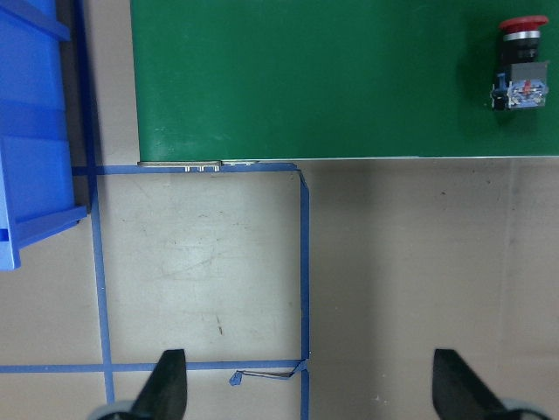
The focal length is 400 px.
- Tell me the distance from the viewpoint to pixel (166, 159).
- 38cm.
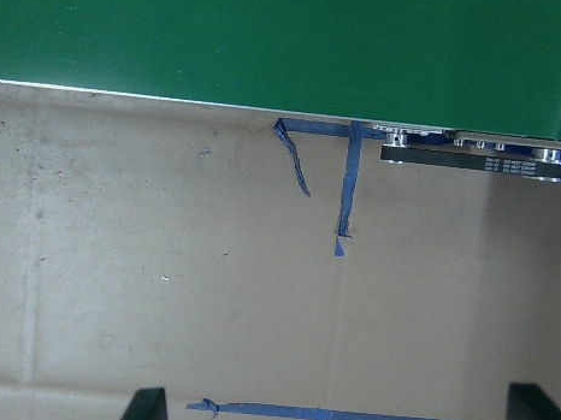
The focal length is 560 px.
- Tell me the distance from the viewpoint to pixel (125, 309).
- 46cm.
